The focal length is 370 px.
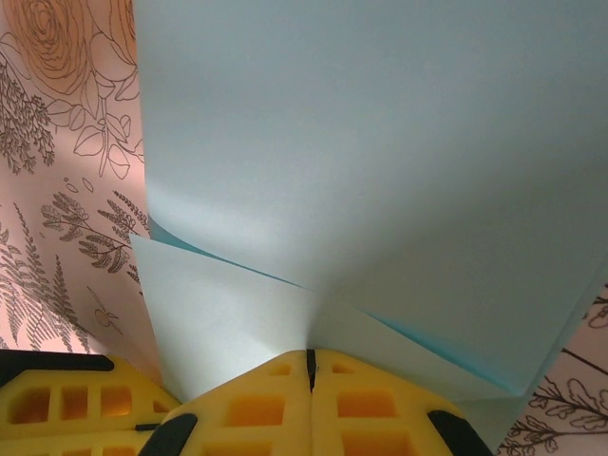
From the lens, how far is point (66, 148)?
0.382 ft

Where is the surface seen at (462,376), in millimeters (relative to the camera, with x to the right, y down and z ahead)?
(31, 30, 74)

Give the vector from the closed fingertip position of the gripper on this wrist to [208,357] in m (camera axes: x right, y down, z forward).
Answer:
(-0.032, 0.005, 0.023)

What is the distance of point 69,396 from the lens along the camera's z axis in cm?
11.5

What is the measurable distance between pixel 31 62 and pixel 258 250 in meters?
0.092

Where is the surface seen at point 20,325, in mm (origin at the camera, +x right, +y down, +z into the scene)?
(-155, 53, 198)

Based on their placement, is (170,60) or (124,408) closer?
(170,60)

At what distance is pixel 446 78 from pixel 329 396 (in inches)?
2.28

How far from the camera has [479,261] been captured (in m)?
0.065

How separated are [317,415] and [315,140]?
5.0cm

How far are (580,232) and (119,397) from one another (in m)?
0.139

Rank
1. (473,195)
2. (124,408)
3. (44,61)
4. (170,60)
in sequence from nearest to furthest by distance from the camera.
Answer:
(473,195) < (170,60) < (44,61) < (124,408)

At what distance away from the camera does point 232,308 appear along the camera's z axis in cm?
10.2

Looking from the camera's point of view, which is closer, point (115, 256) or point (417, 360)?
point (417, 360)

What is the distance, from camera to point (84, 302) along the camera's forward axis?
14.9cm

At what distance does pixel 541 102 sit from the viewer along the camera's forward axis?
53mm

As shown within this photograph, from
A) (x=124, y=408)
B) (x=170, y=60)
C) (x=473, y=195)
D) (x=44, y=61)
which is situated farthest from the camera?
(x=124, y=408)

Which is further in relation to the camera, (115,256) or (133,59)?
(115,256)

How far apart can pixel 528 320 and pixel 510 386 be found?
0.015m

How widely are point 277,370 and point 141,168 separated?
65mm

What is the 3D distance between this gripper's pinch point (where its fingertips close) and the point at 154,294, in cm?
5.9

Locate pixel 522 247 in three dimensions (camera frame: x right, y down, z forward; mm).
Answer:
(36, 3, 61)

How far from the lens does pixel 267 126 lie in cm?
7.7

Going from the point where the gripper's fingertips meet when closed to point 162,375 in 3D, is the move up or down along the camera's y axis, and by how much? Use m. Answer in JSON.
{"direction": "down", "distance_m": 0.018}

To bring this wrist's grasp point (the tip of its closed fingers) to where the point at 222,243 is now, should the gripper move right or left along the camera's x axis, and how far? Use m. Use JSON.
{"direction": "left", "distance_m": 0.023}

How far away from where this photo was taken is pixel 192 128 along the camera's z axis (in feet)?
0.286

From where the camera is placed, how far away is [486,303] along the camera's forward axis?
6.7 cm
